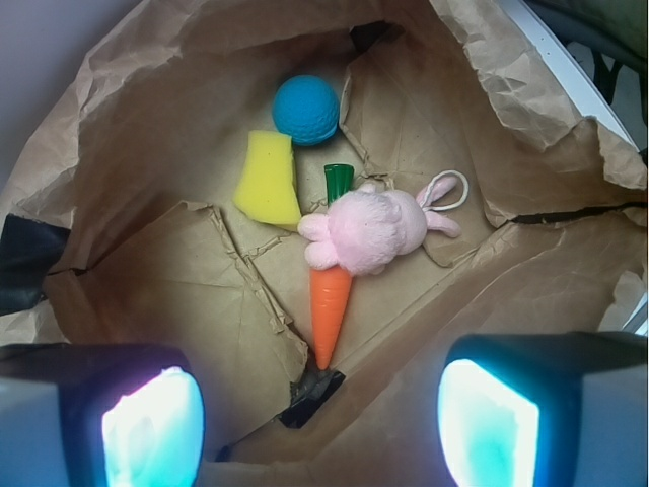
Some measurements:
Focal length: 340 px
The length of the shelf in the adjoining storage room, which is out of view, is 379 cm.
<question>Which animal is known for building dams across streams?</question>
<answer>The beaver is known for building dams across streams.</answer>
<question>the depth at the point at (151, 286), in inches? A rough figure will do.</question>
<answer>approx. 9 in</answer>
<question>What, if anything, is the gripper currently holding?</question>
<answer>Nothing</answer>
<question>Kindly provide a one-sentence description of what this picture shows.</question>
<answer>The picture shows the inside of a crumpled brown paper bag containing a blue ball, a yellow foam-like piece, an orange toy carrot and a pink plush toy, with two brightly lit gripper fingers in the foreground.</answer>
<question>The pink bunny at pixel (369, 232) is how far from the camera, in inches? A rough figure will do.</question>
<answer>approx. 7 in</answer>
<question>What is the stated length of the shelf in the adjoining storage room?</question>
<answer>The shelf is 379 cm long.</answer>
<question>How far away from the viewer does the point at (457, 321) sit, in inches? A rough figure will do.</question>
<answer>approx. 6 in</answer>
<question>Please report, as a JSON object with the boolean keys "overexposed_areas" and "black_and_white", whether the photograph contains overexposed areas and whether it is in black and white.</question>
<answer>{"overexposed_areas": true, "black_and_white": false}</answer>
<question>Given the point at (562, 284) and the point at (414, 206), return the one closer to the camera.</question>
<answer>the point at (562, 284)</answer>
